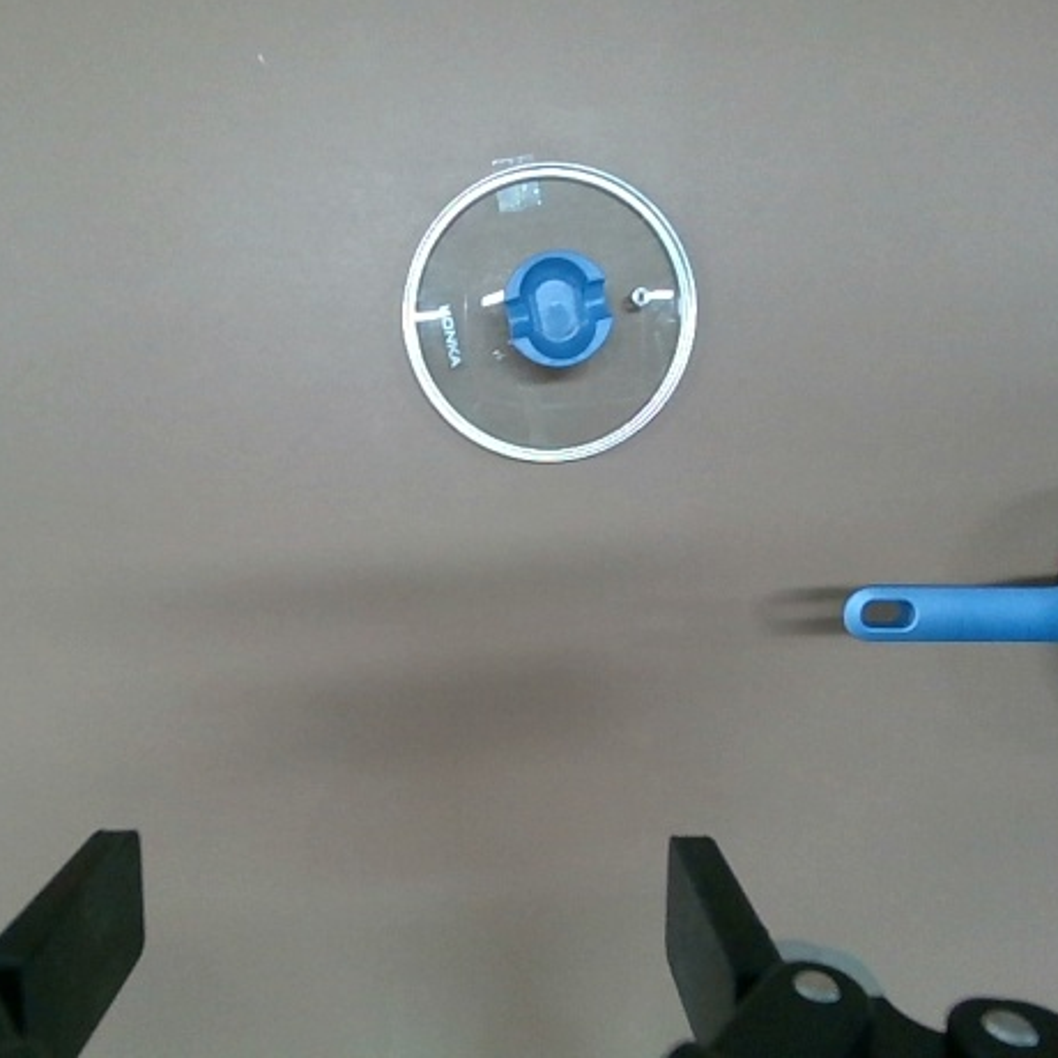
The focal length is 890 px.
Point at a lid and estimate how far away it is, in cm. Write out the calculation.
Position in the image: (553, 297)
Endpoints: (549, 164), (549, 461)
Apparent size = 461 - 164 = 297 px
Physical size ≈ 17.1 cm
Distance = focal length × physical size / apparent size = 890 × 17.1 / 297 = 51.2 cm
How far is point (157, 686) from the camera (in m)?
0.559
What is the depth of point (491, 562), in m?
0.548
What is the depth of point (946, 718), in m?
0.567
